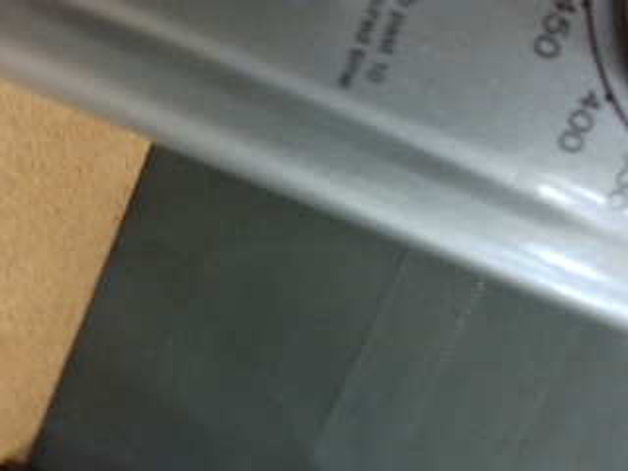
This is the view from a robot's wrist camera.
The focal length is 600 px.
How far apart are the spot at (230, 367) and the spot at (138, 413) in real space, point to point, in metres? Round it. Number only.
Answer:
0.08
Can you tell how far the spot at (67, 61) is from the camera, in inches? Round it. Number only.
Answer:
2
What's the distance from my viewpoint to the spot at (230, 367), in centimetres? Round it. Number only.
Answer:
43
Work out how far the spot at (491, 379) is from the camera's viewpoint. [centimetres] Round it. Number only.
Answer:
41
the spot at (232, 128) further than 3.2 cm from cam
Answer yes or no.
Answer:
yes
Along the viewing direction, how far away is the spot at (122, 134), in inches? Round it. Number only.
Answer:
14
